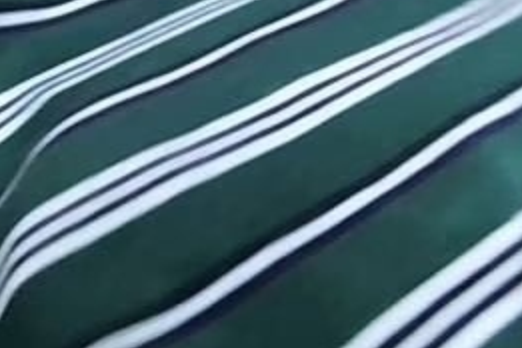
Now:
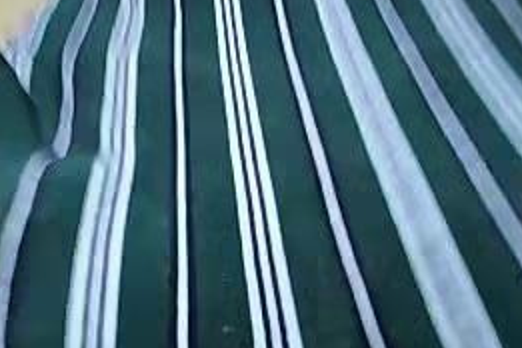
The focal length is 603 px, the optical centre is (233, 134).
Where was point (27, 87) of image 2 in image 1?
moved
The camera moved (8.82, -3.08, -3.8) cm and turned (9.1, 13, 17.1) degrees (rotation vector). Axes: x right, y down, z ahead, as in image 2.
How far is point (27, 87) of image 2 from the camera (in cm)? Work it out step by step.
Match in image 1: it moved, so can't triangulate
Depth by eye ~ 21.8 cm
